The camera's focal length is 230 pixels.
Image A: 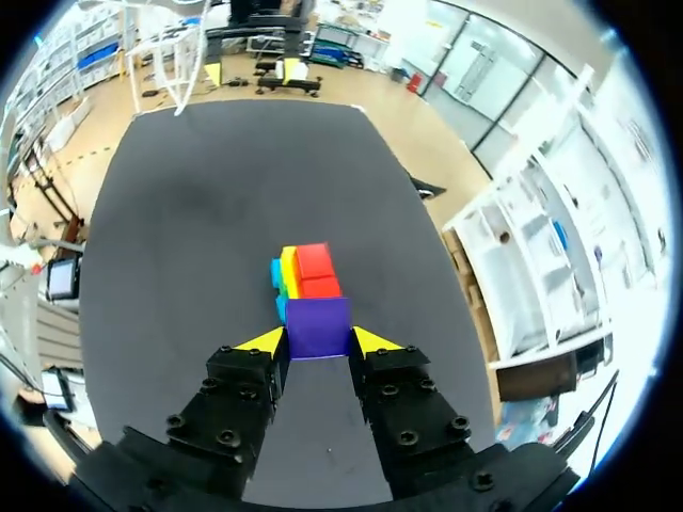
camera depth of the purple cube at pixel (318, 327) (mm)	111
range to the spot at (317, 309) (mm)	116
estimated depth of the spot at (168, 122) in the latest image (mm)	379
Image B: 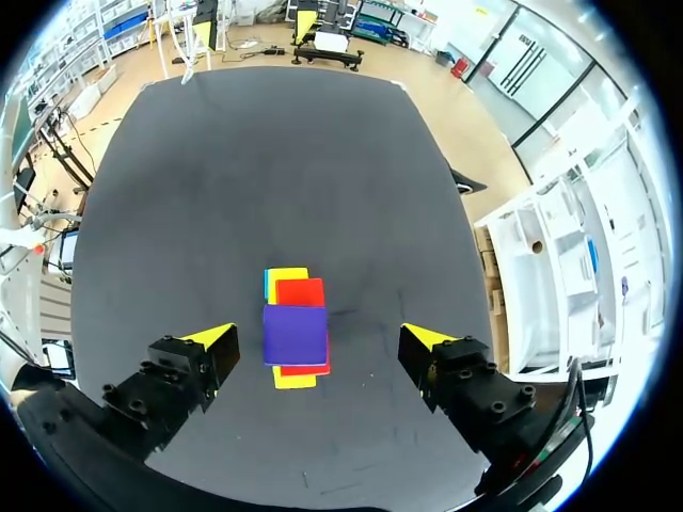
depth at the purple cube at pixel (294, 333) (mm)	121
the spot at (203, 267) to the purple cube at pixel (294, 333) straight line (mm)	172
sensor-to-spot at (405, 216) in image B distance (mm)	317
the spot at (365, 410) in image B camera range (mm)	217
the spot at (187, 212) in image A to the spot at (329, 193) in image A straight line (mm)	247
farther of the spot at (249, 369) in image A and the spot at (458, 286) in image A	spot at (458, 286) in image A
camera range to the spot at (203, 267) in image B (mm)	235
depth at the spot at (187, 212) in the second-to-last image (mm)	302
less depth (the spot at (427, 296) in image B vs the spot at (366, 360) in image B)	spot at (366, 360) in image B
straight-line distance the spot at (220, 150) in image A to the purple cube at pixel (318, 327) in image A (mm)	410
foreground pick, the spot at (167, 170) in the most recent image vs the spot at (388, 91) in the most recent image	spot at (167, 170) in the most recent image
